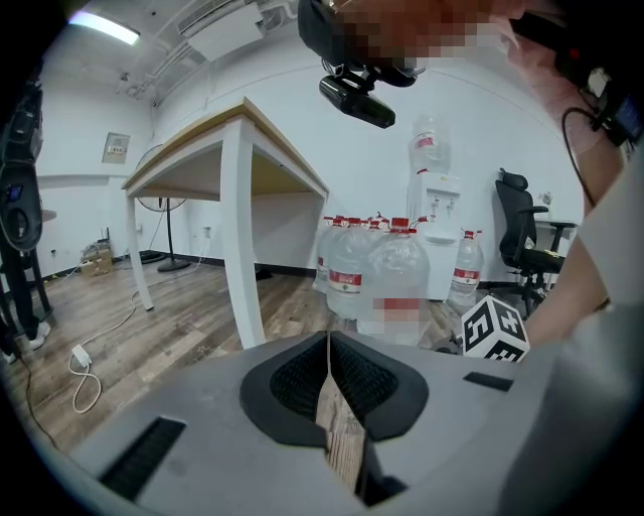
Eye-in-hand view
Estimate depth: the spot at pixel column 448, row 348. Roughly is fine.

The spot at pixel column 448, row 348 sits 19 centimetres from the camera.

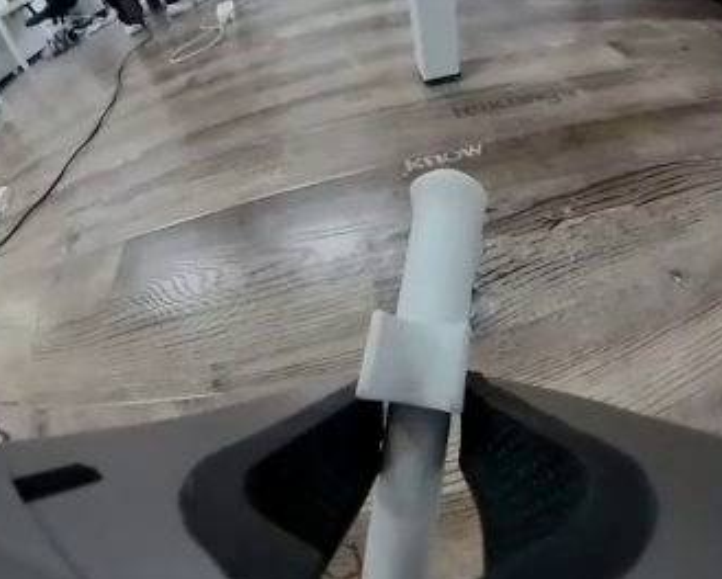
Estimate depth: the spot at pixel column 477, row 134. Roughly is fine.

The spot at pixel column 477, row 134 sits 31 centimetres from the camera.

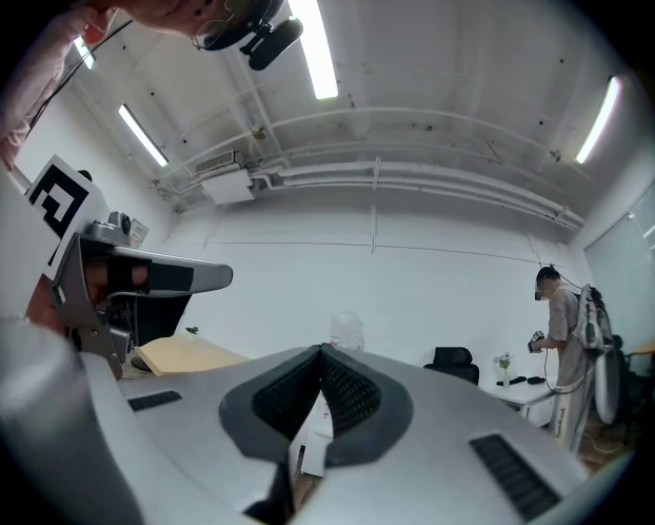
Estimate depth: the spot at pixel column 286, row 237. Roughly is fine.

The spot at pixel column 286, row 237 sits 197 centimetres from the camera.

